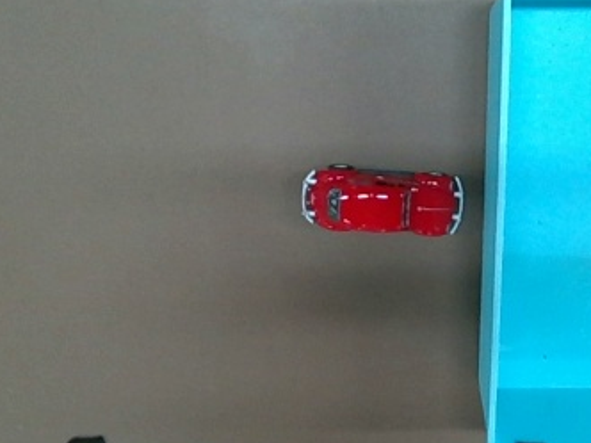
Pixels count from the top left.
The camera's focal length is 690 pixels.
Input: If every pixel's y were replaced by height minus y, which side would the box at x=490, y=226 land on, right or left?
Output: right
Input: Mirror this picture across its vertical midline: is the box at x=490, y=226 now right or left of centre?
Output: left
